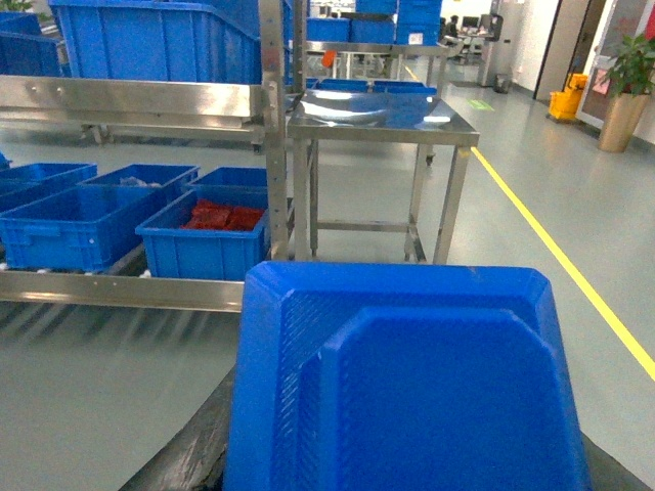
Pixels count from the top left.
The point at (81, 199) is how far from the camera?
Depth: 1.578 meters.
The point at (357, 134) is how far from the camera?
Depth: 1.171 meters.
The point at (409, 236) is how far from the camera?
Depth: 2.029 meters.
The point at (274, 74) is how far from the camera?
Depth: 1.035 meters.
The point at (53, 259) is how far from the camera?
Depth: 1.272 meters.
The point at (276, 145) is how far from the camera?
Depth: 1.126 meters.
